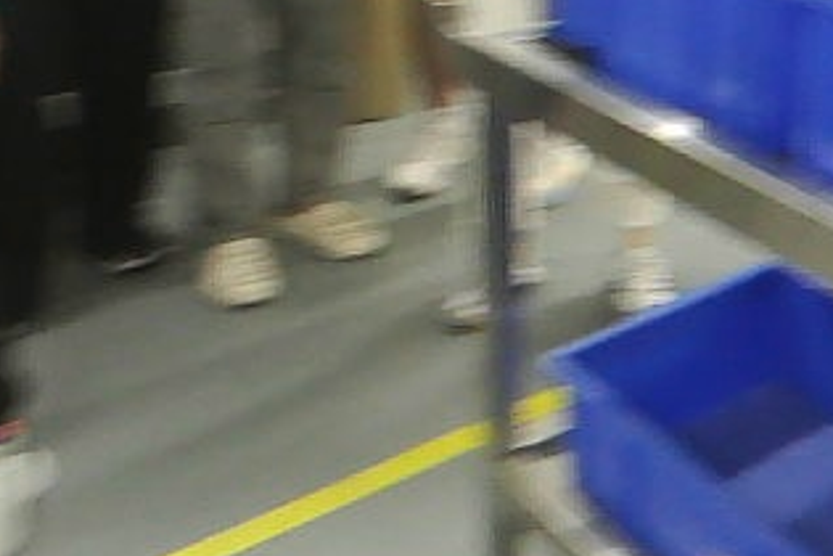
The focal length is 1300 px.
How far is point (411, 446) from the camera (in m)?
2.142
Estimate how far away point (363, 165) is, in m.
2.776
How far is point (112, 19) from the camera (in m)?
2.581
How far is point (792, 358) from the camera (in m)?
1.596
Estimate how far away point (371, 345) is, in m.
2.407
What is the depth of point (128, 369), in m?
2.437
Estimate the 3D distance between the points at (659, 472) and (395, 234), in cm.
149.0
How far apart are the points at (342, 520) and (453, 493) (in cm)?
17.5
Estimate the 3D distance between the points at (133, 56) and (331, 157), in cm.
43.9
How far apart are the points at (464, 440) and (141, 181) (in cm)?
100.5
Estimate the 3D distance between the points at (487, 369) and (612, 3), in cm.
125.7
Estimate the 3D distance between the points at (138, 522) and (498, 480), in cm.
55.0
